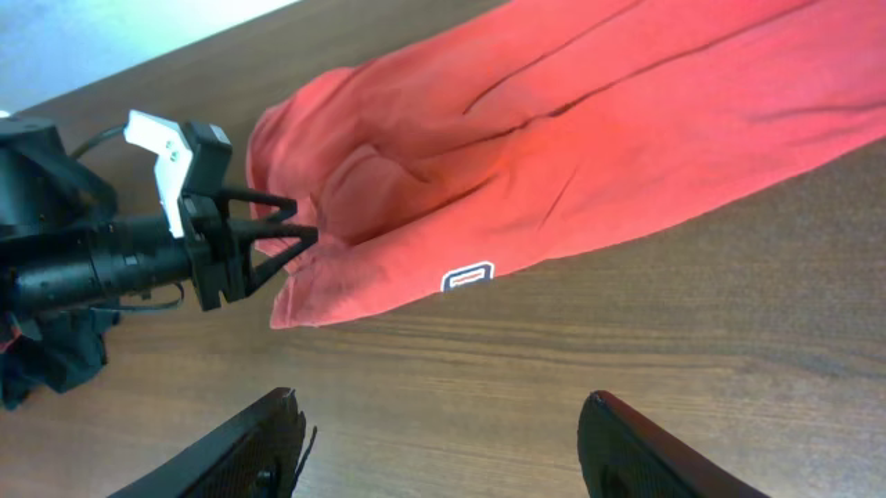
the red fabric at column 515, row 145 lateral offset relative to the gripper (centimetres): right by 6.2
the red fabric at column 515, row 145 forward distance from tips along the gripper's axis (centimetres): 30.7
